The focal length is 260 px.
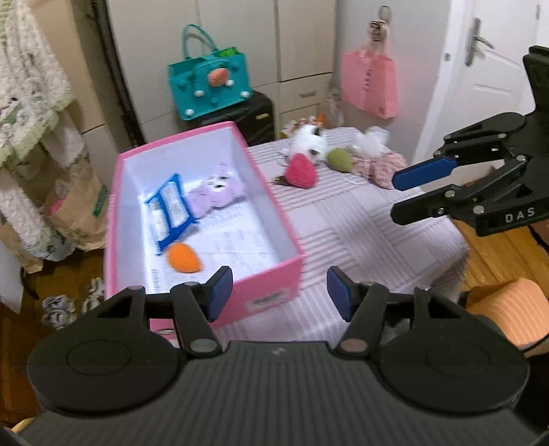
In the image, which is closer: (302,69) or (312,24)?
(312,24)

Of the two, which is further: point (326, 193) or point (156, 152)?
point (326, 193)

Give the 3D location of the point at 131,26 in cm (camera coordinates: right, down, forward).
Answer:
(-54.9, -70.2, 66.0)

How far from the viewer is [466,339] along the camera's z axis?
0.05 meters

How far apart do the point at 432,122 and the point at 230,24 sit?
942 mm

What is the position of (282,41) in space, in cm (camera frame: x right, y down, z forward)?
(2.7, -80.8, 102.3)

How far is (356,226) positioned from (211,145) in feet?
0.92

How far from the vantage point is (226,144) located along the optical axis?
1.449 feet

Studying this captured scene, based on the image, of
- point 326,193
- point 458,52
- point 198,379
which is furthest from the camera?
point 458,52

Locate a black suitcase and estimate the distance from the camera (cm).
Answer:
[250, 116], 98.1 cm

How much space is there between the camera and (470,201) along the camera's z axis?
0.12 m

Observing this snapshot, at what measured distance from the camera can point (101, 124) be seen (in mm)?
950

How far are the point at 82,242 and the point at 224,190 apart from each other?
3.053ft

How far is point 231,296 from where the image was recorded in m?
0.24

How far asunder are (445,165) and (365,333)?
0.17 meters

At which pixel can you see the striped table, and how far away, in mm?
[360, 219], 409 mm

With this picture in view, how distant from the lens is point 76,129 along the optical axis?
875 millimetres

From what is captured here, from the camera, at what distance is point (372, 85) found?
0.97 metres

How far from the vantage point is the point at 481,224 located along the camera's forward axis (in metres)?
0.11
